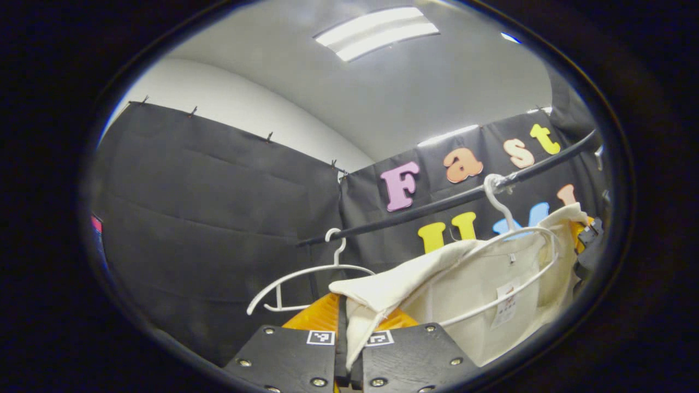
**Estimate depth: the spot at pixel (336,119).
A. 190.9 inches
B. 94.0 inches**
B.

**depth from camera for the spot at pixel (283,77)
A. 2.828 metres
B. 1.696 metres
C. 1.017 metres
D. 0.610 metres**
B.

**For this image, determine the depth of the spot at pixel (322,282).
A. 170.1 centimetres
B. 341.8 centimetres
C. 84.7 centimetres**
C.

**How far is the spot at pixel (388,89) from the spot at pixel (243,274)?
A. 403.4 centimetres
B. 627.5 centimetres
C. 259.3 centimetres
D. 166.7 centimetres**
C.

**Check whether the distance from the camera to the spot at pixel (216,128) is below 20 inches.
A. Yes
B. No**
B.

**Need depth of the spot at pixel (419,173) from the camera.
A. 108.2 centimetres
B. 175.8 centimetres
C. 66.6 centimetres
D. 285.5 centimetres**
A.

